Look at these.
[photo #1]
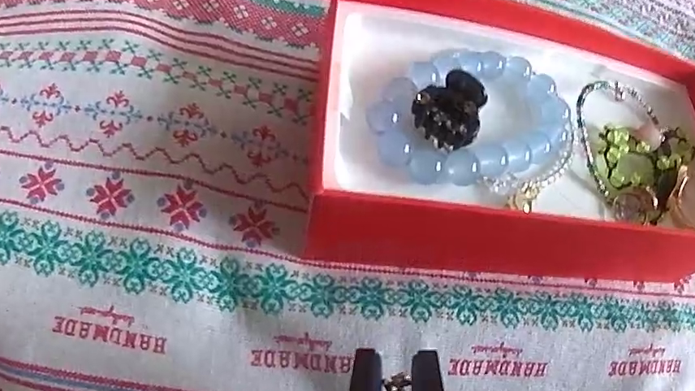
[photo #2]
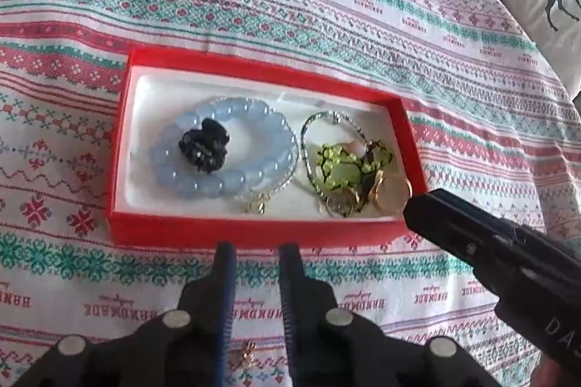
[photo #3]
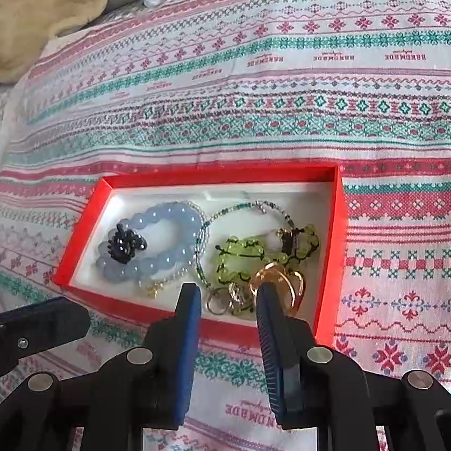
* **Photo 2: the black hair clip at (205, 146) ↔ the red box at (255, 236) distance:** 5 cm.
